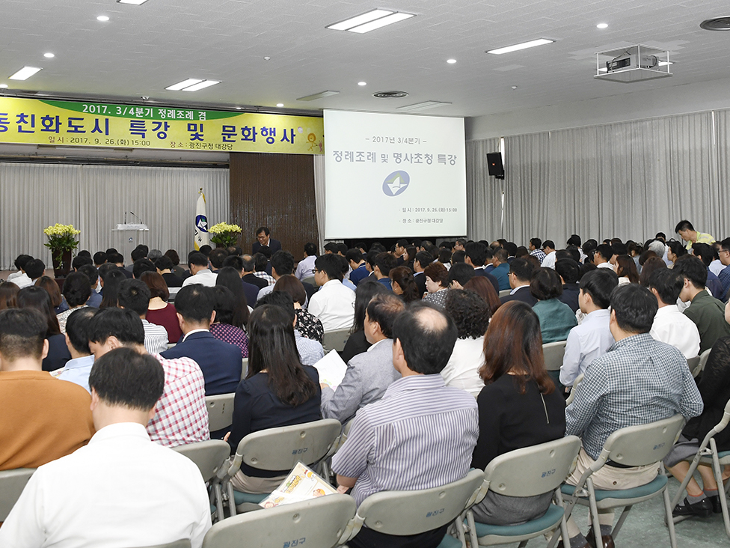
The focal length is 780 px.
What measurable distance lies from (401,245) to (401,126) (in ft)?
9.77

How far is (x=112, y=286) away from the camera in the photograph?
5392 millimetres

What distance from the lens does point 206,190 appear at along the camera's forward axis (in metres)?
15.3

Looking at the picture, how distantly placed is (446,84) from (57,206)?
23.6 ft

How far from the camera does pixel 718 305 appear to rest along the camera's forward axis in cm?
511

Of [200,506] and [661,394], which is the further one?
[661,394]

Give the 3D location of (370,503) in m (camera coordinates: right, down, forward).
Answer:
(0.02, 0.71, 2.40)

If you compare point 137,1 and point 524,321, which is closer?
point 524,321

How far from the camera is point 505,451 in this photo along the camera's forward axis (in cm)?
296

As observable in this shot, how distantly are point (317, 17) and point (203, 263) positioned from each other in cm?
292

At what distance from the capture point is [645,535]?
3825 millimetres

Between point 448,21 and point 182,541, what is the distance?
24.8 ft

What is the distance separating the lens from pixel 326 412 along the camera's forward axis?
3.57 metres

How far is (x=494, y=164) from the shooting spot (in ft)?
53.1

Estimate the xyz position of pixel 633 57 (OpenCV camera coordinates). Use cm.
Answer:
(329, -265, 945)

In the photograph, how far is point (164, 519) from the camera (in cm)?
194

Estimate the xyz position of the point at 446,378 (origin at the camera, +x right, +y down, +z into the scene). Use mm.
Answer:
(407, 518, 3853)

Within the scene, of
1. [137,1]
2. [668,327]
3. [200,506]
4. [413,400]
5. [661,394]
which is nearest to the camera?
[200,506]

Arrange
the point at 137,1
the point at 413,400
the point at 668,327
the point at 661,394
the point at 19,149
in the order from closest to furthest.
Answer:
the point at 413,400, the point at 661,394, the point at 668,327, the point at 137,1, the point at 19,149

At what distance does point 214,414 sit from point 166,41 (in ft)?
22.8

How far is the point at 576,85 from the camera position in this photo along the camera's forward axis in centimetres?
1281

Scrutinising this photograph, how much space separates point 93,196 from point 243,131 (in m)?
2.96

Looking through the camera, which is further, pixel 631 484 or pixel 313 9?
pixel 313 9
